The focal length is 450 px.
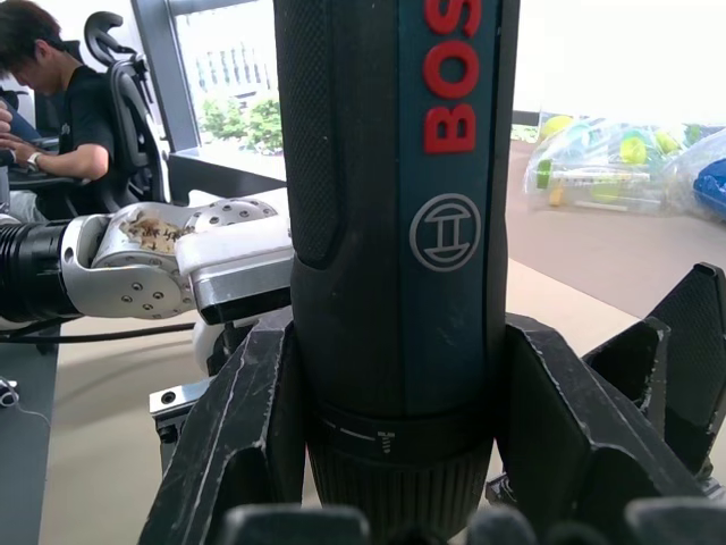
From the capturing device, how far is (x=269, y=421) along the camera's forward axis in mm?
60

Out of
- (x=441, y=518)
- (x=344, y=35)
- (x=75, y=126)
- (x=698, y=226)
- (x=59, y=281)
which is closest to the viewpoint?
(x=344, y=35)

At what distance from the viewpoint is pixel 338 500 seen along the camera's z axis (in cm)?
8.3

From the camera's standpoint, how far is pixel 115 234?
0.758ft

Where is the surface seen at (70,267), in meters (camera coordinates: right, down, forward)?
(-0.152, -0.001, 0.229)

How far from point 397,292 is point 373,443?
0.090 feet

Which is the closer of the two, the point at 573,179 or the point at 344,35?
the point at 344,35

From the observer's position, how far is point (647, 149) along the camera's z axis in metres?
0.49

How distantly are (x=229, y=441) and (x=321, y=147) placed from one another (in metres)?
0.04

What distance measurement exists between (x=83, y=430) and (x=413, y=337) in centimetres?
28.5

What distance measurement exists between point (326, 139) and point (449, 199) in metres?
0.02

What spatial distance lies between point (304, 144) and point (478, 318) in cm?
3.7

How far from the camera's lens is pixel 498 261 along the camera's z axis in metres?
0.07

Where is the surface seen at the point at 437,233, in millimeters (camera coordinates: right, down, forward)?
(11, -5, 62)

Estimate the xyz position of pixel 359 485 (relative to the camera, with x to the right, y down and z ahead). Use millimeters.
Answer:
(0, 38, 77)

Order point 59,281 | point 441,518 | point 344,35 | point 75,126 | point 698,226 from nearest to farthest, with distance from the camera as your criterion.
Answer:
point 344,35
point 441,518
point 59,281
point 698,226
point 75,126

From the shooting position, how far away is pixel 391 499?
7.7 centimetres

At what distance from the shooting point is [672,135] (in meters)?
0.50

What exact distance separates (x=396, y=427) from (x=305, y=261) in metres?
0.03

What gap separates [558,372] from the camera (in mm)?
65

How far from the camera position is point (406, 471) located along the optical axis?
0.07 m

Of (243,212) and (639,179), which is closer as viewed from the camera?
(243,212)

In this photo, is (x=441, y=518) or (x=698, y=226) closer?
(x=441, y=518)
